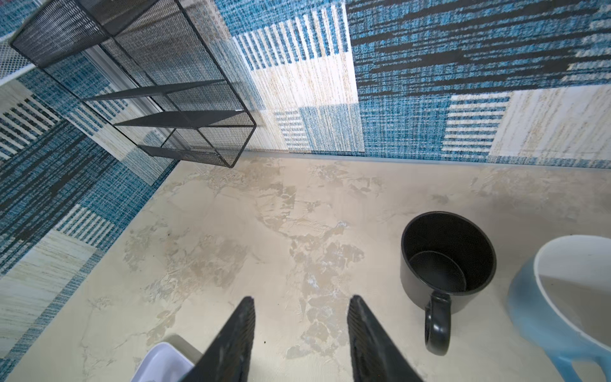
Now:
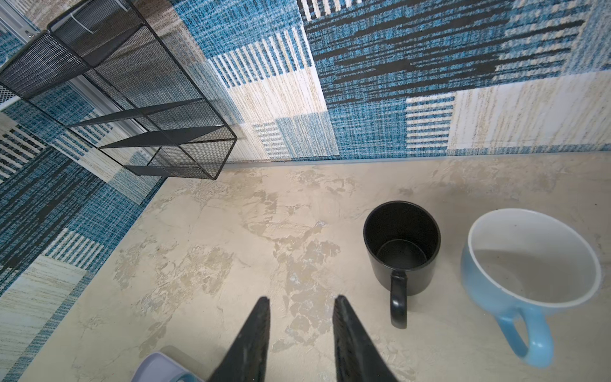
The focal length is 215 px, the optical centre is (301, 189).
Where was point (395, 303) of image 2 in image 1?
[435, 327]
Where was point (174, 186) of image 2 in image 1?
[187, 170]
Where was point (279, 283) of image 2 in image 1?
[295, 284]
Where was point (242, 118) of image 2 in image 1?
[263, 105]
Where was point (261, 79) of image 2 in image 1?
[288, 63]
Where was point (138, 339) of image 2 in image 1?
[146, 325]
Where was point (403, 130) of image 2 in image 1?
[441, 131]
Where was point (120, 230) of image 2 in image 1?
[131, 210]
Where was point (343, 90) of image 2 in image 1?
[380, 81]
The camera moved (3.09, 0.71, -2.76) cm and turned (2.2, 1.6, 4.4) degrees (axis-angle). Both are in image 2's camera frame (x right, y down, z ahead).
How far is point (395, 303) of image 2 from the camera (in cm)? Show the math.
Match in image 1: (435, 327)
Lens distortion: small, but non-square pixels can throw off triangulation
Estimated depth ≈ 22.8 cm
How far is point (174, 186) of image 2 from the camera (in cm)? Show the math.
Match in image 1: (187, 170)
Lens distortion: small
Corrected for the turn = (187, 170) rotated by (-2.2, -1.6, -4.4) degrees = (179, 187)
Parallax in x = 179 - 174 = 5 px, too small to triangulate
Estimated depth ≈ 68.6 cm
